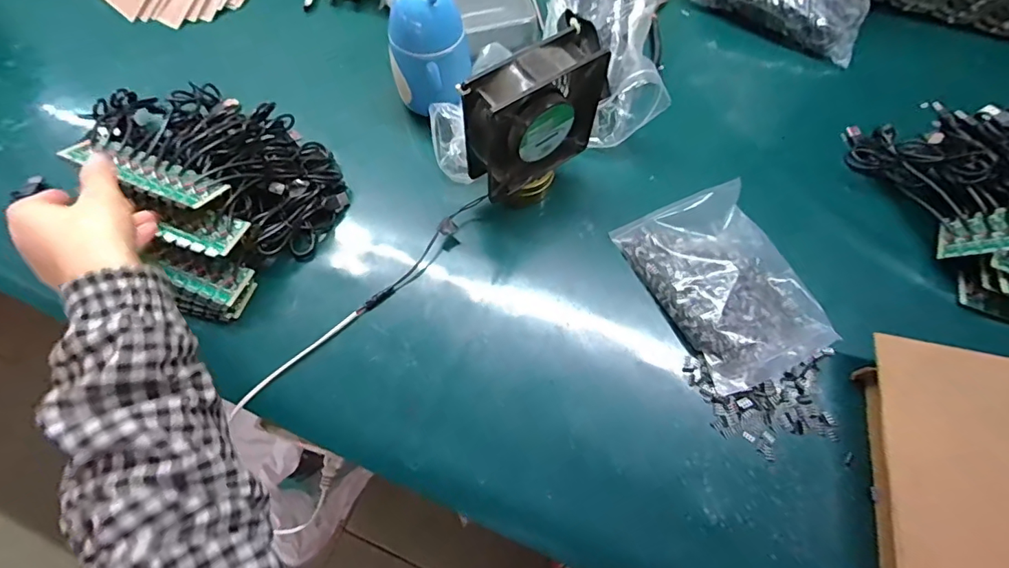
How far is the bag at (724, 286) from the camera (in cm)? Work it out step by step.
Opposite edges: (667, 204), (779, 378)
Real size: about 19.1 cm
Apparent size = sqrt((779 - 667)^2 + (378 - 204)^2) = 207 px
Focal length: about 470 px
Depth = focal length * real size / apparent size = 470 * 19.1 / 207 = 43.4 cm
